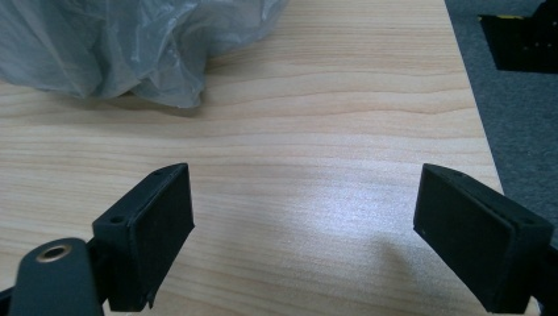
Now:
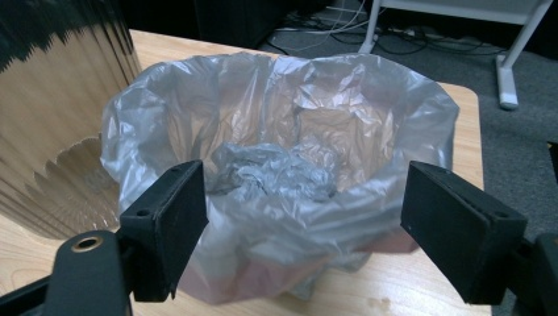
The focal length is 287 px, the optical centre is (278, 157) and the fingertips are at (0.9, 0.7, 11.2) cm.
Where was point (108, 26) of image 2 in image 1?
out of view
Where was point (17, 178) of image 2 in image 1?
out of view
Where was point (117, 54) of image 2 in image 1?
out of view
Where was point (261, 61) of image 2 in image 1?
out of view
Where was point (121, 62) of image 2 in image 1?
out of view
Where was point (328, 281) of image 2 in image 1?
[231, 91]
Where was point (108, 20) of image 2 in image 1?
out of view
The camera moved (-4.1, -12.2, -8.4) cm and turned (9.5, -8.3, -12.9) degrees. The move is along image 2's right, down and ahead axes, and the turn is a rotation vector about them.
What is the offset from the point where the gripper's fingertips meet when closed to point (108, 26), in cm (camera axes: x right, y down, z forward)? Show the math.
Same point in image 1: out of view, so can't triangulate
Depth ≈ 23.4 cm
Right of the camera ≈ -14.0 cm
Down from the camera ≈ -10.8 cm
Offset = (right, down, depth) - fingertips = (-14.0, -10.8, 23.4) - (0.9, 0.7, 11.2) = (-14.9, -11.5, 12.2) cm
Would the fingertips close on that exact spot? no
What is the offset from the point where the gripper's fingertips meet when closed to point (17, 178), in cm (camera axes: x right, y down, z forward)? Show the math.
Same point in image 1: out of view, so can't triangulate
Depth ≈ 21.8 cm
Right of the camera ≈ -20.0 cm
Down from the camera ≈ 1.6 cm
Offset = (right, down, depth) - fingertips = (-20.0, 1.6, 21.8) - (0.9, 0.7, 11.2) = (-20.9, 0.9, 10.6) cm
Would the fingertips close on that exact spot? no
